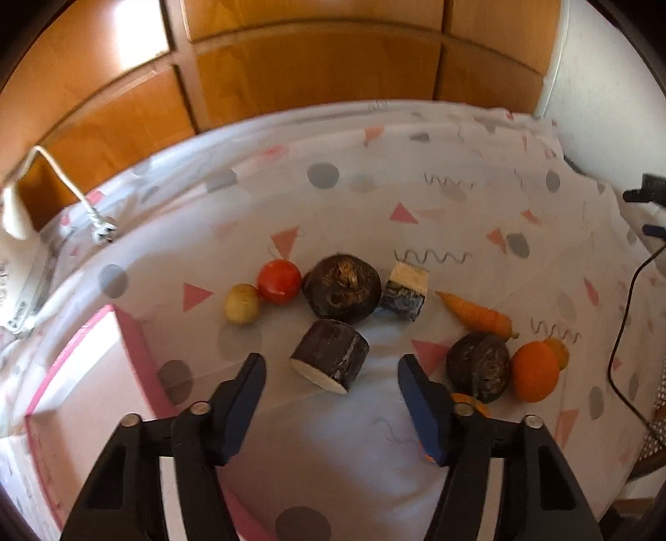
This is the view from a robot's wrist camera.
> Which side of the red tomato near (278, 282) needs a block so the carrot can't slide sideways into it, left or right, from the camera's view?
right
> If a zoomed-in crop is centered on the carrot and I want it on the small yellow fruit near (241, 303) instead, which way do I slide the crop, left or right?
left
